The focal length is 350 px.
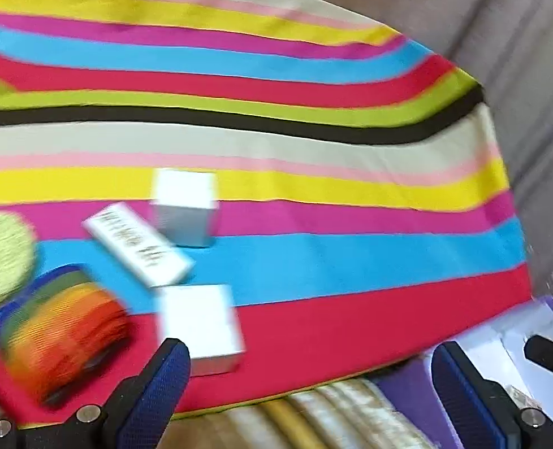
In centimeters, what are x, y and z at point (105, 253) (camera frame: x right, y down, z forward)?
(-12.4, 1.9, 22.9)

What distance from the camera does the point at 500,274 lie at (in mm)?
376

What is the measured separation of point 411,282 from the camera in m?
0.31

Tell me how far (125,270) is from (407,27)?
680 millimetres

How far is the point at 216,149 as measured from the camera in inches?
14.25

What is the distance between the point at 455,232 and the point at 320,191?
191 mm

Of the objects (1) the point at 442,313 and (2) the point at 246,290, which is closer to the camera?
(2) the point at 246,290

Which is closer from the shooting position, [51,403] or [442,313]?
[51,403]

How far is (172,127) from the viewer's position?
1.211 ft

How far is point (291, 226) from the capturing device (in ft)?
1.02

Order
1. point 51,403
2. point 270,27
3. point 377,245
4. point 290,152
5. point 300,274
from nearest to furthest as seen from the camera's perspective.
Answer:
point 51,403 → point 300,274 → point 377,245 → point 290,152 → point 270,27

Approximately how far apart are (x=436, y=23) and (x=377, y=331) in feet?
2.03

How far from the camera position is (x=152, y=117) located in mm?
373

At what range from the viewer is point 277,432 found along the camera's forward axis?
0.16m

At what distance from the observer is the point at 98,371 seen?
17.1 cm

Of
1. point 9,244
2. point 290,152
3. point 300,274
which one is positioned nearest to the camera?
point 9,244

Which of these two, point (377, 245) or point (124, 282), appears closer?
point (124, 282)

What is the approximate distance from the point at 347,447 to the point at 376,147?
42.1 cm

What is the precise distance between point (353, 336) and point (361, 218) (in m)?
0.14

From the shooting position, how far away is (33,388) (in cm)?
13.2

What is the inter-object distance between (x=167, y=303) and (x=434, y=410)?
0.21 metres

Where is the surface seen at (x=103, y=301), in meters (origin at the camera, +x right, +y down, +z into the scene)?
(-0.095, 0.041, 0.171)

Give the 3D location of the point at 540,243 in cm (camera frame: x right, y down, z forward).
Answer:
(82.0, 4.8, 86.1)
